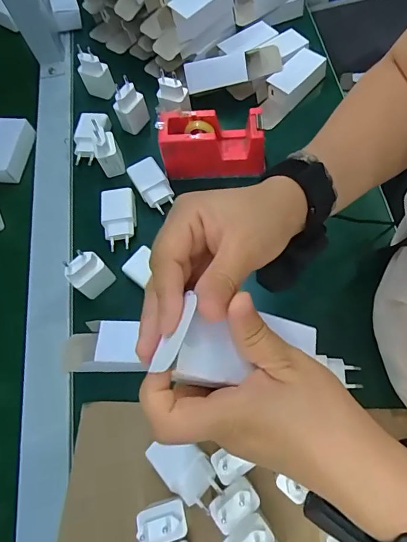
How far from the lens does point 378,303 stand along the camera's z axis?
0.376 m

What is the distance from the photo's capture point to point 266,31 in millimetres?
574

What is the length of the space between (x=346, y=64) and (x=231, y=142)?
1.702 feet

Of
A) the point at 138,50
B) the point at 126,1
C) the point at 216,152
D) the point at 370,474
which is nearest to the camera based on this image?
the point at 370,474

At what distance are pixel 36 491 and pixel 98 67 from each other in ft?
1.734

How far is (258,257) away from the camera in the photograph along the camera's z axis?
0.727 feet

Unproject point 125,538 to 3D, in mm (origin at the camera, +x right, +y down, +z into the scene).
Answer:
(-75, 262, 429)

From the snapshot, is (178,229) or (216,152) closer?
(178,229)

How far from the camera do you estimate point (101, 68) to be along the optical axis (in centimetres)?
56.7

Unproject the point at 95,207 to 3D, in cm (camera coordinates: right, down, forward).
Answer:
(-14.9, -9.1, 56.7)

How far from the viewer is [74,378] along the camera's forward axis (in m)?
0.458

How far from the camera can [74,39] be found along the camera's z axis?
68.1 cm

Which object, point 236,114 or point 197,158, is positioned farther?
point 236,114

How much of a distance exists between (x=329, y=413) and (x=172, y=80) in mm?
465

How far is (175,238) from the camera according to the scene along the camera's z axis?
0.217 metres

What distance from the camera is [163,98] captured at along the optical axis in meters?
0.538

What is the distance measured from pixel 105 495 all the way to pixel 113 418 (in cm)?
7.3

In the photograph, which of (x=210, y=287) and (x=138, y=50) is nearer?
(x=210, y=287)

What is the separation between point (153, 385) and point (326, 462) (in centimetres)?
9.2

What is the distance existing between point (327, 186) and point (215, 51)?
1.417 feet

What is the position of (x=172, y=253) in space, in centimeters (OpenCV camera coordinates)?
(-1.6, -1.0, 21.5)

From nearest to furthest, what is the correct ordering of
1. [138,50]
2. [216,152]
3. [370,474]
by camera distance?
[370,474], [216,152], [138,50]

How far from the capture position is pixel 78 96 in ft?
2.063
